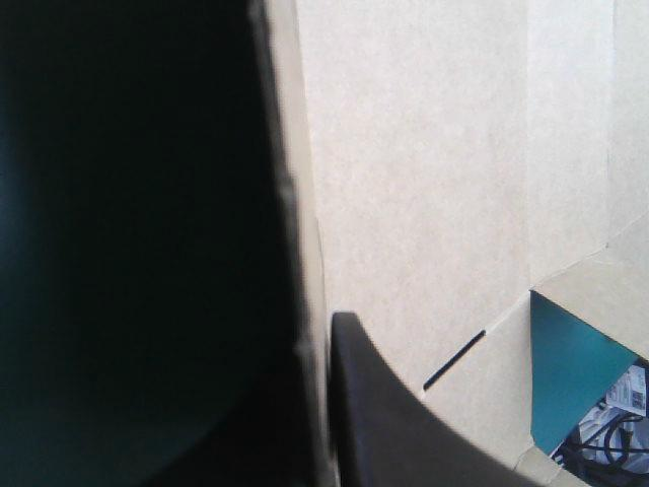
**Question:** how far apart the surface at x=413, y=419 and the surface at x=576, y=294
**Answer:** Estimated: 305 mm.

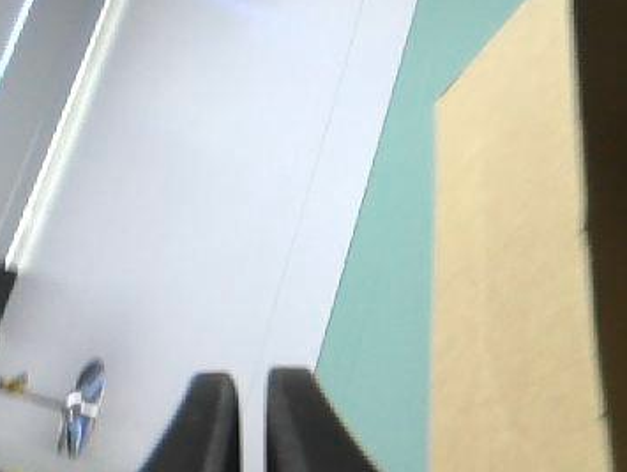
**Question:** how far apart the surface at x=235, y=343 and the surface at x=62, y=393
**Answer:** Estimated: 1461 mm.

